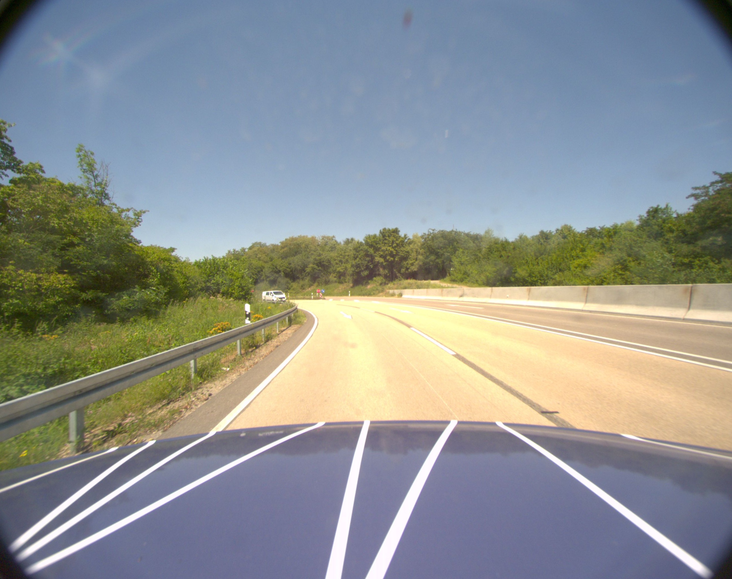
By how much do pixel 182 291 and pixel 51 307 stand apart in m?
11.5

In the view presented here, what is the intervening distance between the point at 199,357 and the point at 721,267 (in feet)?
95.1

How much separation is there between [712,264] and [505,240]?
3265 centimetres

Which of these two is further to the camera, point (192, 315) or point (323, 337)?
point (192, 315)

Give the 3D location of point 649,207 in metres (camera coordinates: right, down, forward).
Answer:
(32.46, -9.67, 29.52)

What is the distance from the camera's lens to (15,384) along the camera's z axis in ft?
11.9

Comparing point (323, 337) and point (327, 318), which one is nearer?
point (323, 337)

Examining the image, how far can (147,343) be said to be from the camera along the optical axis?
288 inches

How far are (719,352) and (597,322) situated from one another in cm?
436

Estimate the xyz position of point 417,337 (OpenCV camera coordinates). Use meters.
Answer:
(1.63, 1.48, 8.34)

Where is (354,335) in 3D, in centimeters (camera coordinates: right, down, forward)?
(-47, 157, 936)

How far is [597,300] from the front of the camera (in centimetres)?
1123

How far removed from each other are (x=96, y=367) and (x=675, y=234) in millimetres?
37145

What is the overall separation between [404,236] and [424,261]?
13.9m

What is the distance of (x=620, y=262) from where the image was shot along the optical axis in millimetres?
25393

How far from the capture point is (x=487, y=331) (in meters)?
8.60

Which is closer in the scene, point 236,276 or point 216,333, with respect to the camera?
point 216,333

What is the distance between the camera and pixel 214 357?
535cm

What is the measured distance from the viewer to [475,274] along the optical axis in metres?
46.3

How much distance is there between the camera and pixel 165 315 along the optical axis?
15.3 meters

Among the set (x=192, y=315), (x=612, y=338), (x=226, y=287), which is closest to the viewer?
(x=612, y=338)

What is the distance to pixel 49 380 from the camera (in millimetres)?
3861

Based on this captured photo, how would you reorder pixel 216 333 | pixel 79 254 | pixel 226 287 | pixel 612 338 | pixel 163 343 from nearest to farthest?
1. pixel 612 338
2. pixel 163 343
3. pixel 216 333
4. pixel 79 254
5. pixel 226 287
